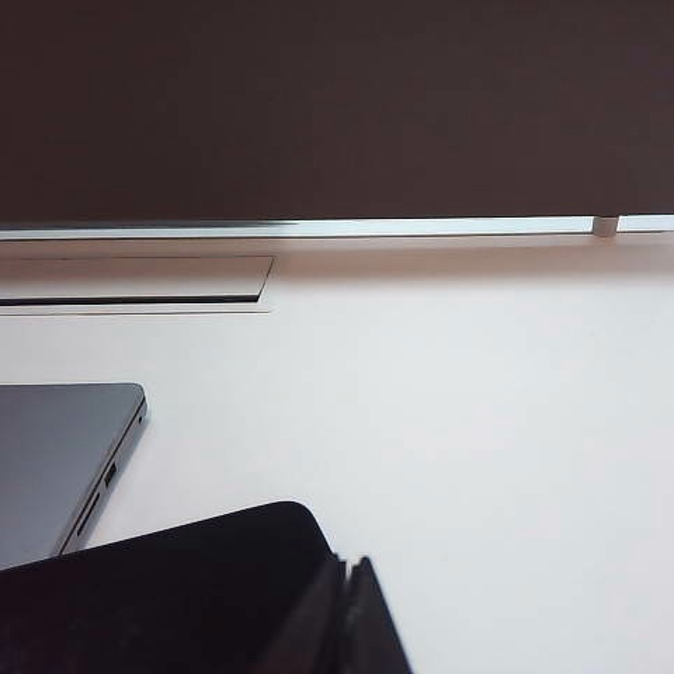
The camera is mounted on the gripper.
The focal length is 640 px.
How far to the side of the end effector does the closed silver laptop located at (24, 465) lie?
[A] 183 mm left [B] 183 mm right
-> A
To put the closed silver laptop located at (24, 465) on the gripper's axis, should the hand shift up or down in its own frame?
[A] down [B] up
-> A
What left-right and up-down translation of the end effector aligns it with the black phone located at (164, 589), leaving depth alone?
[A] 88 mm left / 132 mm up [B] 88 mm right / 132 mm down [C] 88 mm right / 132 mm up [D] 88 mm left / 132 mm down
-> D
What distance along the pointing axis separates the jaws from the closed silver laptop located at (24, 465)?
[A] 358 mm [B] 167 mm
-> B
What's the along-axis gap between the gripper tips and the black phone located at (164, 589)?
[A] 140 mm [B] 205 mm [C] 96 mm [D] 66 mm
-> C
